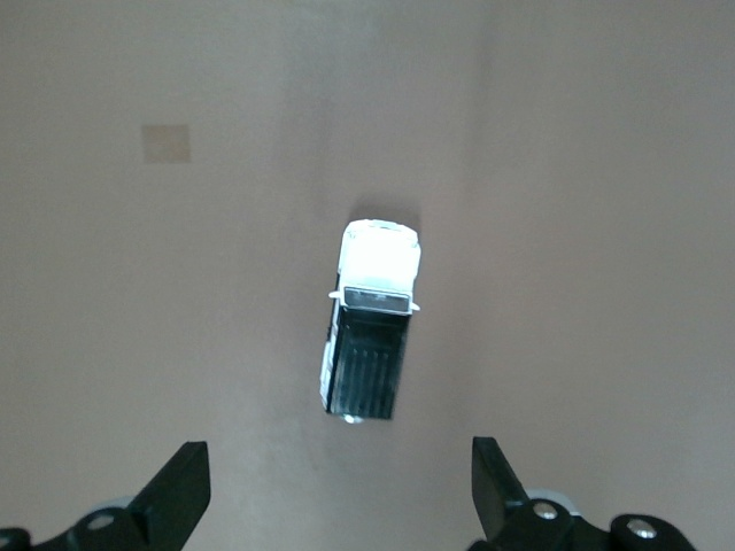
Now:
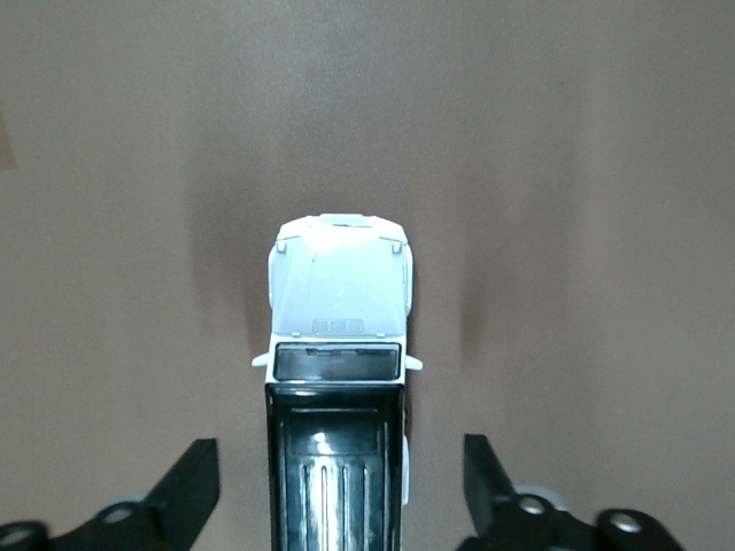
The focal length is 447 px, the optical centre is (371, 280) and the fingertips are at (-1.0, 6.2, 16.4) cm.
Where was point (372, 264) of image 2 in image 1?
[399, 251]
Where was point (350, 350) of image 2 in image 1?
[383, 295]
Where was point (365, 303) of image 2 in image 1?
[393, 272]
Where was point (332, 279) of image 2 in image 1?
[378, 256]
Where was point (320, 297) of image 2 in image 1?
[369, 266]
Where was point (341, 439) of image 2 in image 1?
[378, 337]
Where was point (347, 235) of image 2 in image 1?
[387, 234]
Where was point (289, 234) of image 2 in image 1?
[356, 229]
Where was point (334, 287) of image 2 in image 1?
[377, 261]
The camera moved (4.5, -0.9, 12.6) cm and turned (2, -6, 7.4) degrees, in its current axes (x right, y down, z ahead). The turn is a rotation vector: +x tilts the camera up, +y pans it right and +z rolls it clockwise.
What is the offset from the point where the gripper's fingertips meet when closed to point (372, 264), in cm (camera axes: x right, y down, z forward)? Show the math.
In image 1: (399, 251)
Lens distortion: small
Corrected for the turn = (399, 251) rotated by (-2, 6, -7.4) degrees = (443, 260)
Parallax in x = 443 − 372 = 71 px
Pixels from centre = 443 − 371 = 72 px
Depth = (focal length × move right − pixels from centre × move ahead) ÷ parallax = (447 × 4.5 − 72 × 12.6) ÷ 71 = (2011.5 − 907.2) ÷ 71 = 1104.3 ÷ 71 = 15.6 cm
Right of the camera = (x − centre x) × depth ÷ focal length = (372 − 371) × 15.6 ÷ 447 = 0.0 cm
Down from the camera = (y − centre y) × depth ÷ focal length = (264 − 280) × 15.6 ÷ 447 = -0.6 cm
Offset = (right, down, depth) − fingertips = (0.0, -0.6, 15.6) − (-1.0, 6.2, 16.4) = (1.0, -6.8, -0.8) cm
Would closing now pinch that exact spot? no
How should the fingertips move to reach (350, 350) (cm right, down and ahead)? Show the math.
In image 1: (383, 295)
Lens distortion: small
Corrected for the turn = (383, 295) rotated by (-2, 6, -7.4) degrees = (433, 306)
Parallax in x = 433 − 350 = 83 px
Pixels from centre = 433 − 371 = 62 px
Depth = (focal length × move right − pixels from centre × move ahead) ÷ parallax = (447 × 4.5 − 62 × 12.6) ÷ 83 = (2011.5 − 781.2) ÷ 83 = 1230.3 ÷ 83 = 14.8 cm
Right of the camera = (x − centre x) × depth ÷ focal length = (350 − 371) × 14.8 ÷ 447 = -0.7 cm
Down from the camera = (y − centre y) × depth ÷ focal length = (350 − 280) × 14.8 ÷ 447 = 2.3 cm
Offset = (right, down, depth) − fingertips = (-0.7, 2.3, 14.8) − (-1.0, 6.2, 16.4) = (0.3, -3.9, -1.6) cm
Would closing now pinch that exact spot? no
